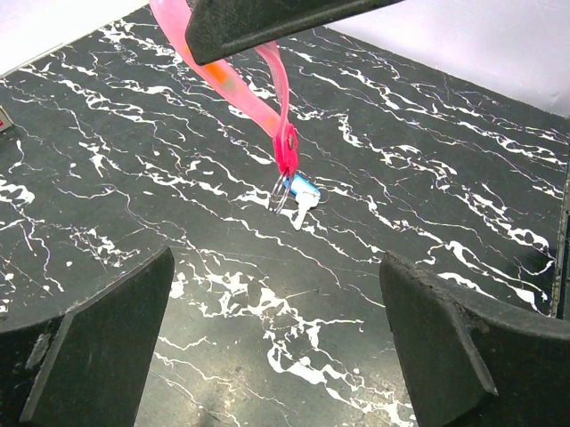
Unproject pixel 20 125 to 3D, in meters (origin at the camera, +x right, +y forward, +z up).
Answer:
(-0.308, 0.413, 0.108)

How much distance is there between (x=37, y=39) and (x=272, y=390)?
1.878 ft

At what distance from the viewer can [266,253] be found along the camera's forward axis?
0.345 metres

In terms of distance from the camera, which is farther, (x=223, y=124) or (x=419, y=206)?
(x=223, y=124)

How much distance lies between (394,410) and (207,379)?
150 millimetres

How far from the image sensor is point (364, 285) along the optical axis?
0.336 metres

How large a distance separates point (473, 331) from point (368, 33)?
65.9 cm

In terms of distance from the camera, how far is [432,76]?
1.842 ft

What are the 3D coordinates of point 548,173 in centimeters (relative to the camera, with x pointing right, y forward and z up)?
(35.5, 45.5, 5.6)

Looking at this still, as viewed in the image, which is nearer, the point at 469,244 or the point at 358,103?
the point at 469,244

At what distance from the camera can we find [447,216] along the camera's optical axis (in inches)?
15.55

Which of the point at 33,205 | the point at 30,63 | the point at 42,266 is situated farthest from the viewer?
the point at 30,63

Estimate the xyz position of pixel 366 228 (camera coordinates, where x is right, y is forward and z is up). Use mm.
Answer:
(94, 375, -13)

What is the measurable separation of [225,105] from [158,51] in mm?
163

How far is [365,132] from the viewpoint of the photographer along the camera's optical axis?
1.525 feet

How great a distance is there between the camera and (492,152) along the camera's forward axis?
0.467 m

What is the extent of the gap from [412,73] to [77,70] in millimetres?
506

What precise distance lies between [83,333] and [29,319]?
1.3 centimetres

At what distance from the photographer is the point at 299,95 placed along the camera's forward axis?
497 millimetres

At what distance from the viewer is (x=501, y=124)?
50.5cm

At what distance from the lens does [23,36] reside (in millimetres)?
488

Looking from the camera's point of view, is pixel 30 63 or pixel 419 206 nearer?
pixel 419 206

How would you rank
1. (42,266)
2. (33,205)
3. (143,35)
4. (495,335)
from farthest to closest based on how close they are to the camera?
(143,35) > (33,205) > (42,266) > (495,335)
